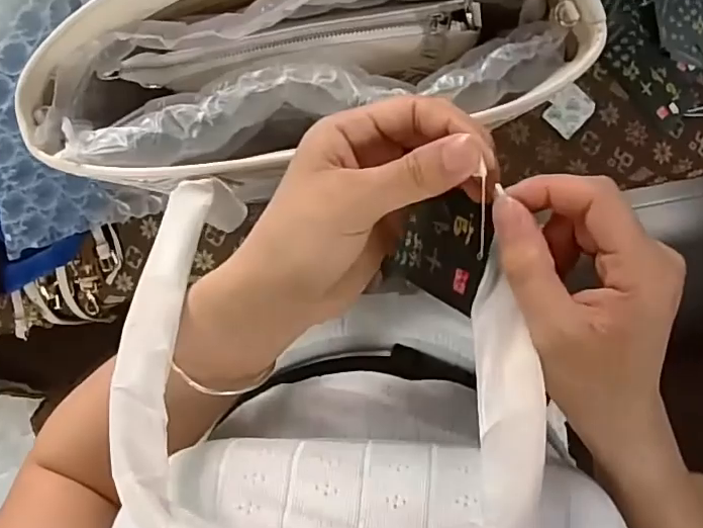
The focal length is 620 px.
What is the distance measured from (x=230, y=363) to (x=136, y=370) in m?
0.058

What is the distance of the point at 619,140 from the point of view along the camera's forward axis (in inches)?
22.19

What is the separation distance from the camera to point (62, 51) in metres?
0.325

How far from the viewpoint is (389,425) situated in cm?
32.7

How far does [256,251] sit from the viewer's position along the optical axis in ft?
0.837

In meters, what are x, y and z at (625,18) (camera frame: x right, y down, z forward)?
(0.268, -0.244, 0.536)

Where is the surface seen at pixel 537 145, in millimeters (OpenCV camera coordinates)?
(177, -114, 571)

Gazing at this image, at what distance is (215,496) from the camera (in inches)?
9.19

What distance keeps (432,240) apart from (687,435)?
0.776 meters

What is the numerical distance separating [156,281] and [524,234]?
0.163m

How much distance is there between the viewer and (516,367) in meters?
0.231

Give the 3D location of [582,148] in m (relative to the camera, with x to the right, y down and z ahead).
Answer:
(0.223, -0.114, 0.569)

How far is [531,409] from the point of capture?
208 millimetres

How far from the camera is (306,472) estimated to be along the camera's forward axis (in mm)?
250

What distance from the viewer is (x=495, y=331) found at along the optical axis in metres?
0.245
